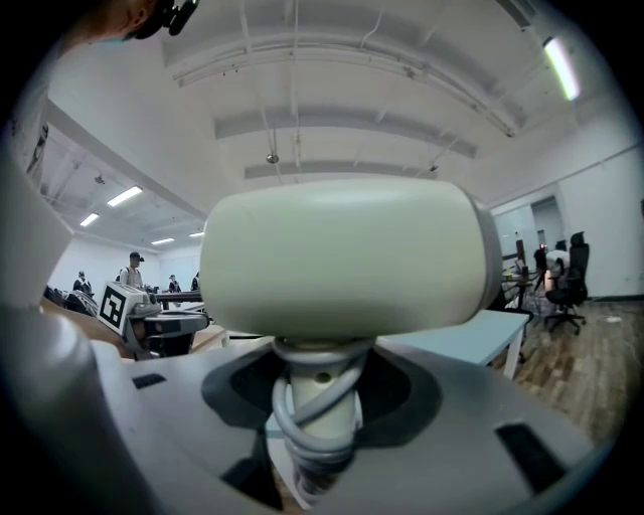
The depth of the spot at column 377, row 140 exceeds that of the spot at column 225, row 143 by 0.50 m.
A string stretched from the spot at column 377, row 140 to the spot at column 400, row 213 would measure 3.84 m.
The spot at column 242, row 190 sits 3.61 m from the camera.
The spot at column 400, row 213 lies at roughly 0.05 m from the camera.
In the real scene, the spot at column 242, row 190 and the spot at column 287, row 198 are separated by 4.57 m, point to point.
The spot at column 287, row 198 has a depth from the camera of 0.05 m.
